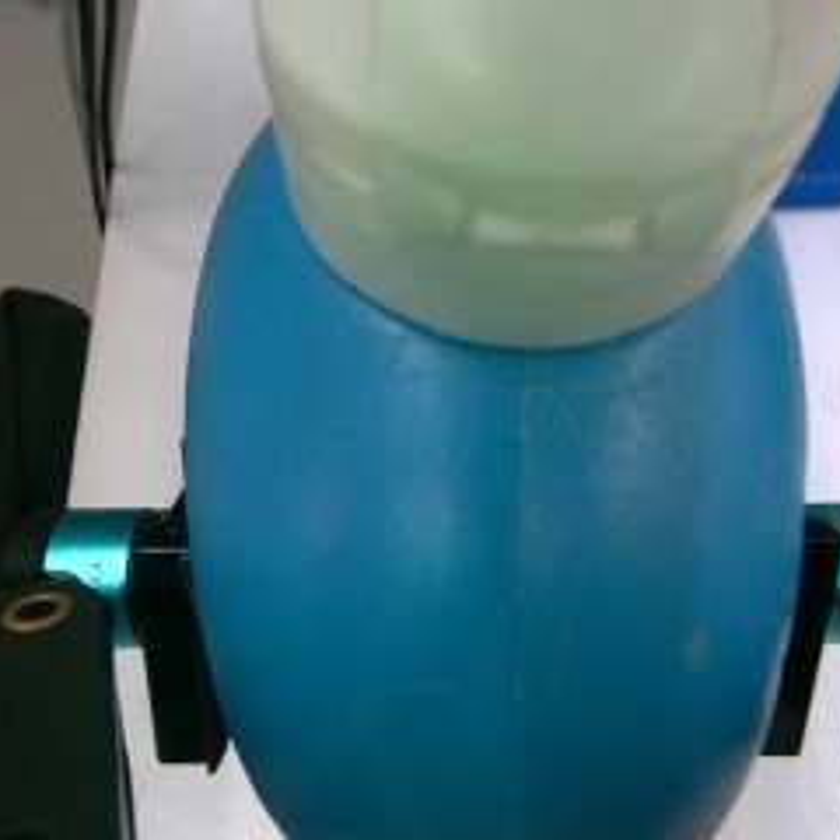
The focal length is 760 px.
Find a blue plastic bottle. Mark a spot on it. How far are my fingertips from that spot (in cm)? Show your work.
Where the fingertips would meet: pixel (429, 477), depth: about 11.2 cm
Blue plastic bottle: pixel (498, 523), depth: about 5.3 cm
Ahead = object depth - fingertip depth = 5.3 - 11.2 = -5.9 cm
Right of the fingertips: about 0.0 cm
Down from the fingertips: about -0.1 cm
Distance = sqrt(ahead^2 + right^2 + down^2) = sqrt((-5.9)^2 + 0.0^2 + (-0.1)^2) = 5.9 cm
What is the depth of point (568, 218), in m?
0.045
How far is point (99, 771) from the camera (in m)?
0.049
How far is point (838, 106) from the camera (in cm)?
31.6
